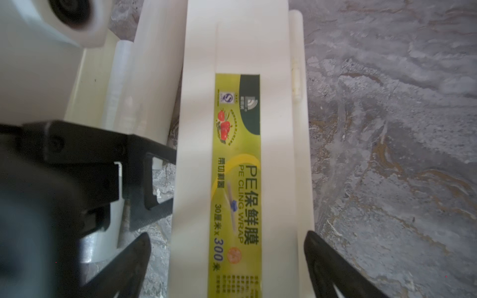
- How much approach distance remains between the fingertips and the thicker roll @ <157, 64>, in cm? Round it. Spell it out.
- Seventeen centimetres.
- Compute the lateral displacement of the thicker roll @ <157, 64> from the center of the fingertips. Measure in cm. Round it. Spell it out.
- Nine centimetres to the left.
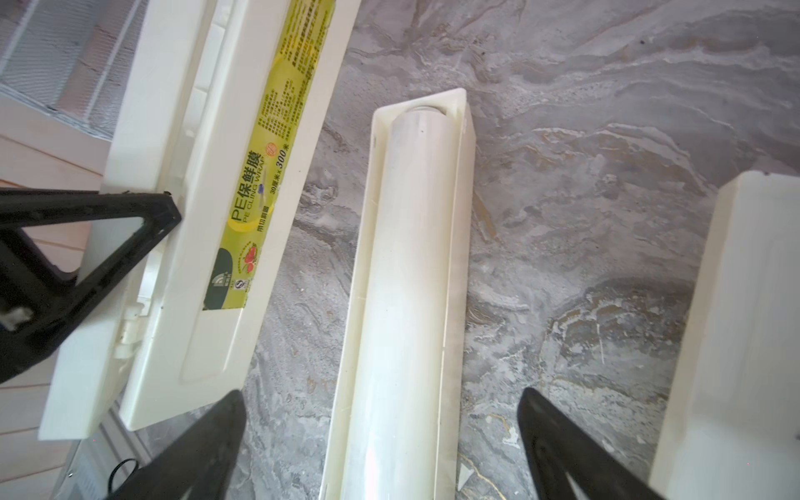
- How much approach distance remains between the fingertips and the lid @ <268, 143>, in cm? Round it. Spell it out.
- Eleven centimetres.
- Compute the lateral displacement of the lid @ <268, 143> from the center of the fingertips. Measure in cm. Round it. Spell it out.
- Seven centimetres to the left.
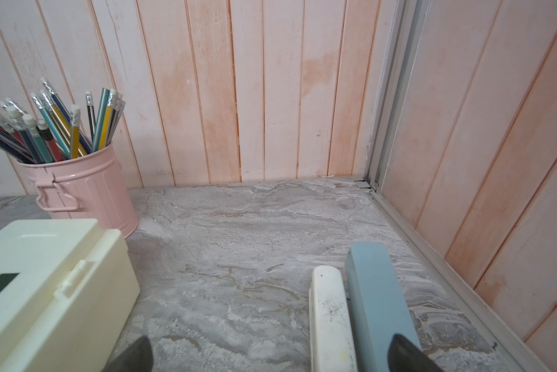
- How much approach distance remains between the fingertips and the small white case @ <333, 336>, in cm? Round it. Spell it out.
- Seven centimetres.
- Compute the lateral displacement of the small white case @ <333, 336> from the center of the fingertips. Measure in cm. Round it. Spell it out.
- Five centimetres to the right.
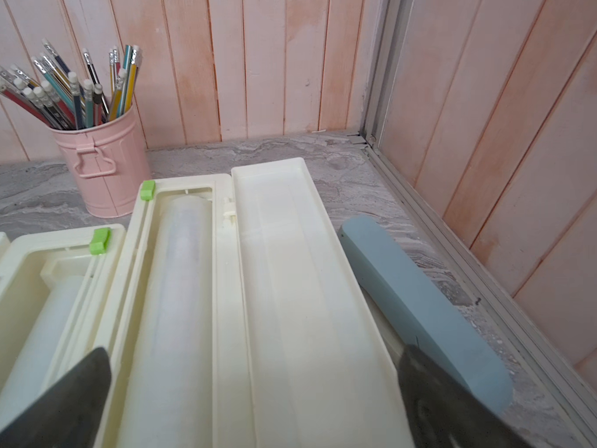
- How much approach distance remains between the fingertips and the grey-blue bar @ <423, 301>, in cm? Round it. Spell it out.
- Ten centimetres.
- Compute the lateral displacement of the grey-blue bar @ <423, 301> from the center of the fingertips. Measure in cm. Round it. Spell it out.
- Twelve centimetres to the right.
